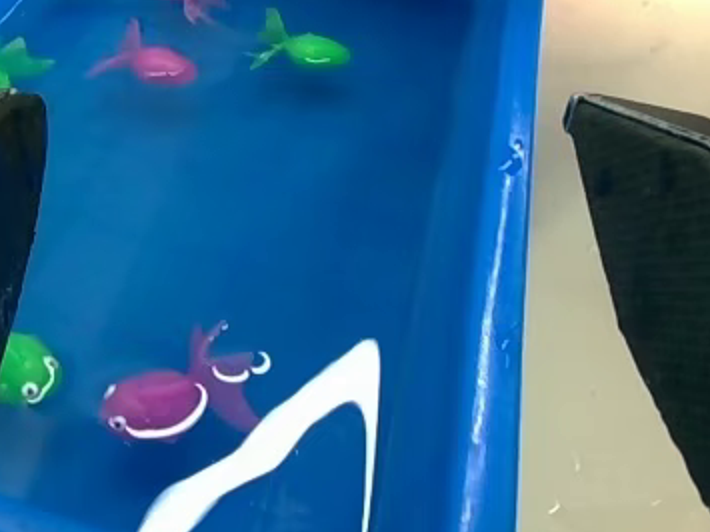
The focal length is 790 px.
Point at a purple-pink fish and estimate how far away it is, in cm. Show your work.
Pixel: (179, 395)
Edges: (104, 394), (262, 373)
Size in the image = √((262 - 104)² + (394 - 373)²) = 159 px
Physical size ≈ 4.0 cm
Depth = focal length · physical size / size in the image = 790 · 4.0 / 159 = 19.9 cm
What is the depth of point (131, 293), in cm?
21.8
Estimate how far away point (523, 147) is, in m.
0.18
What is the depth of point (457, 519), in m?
0.12
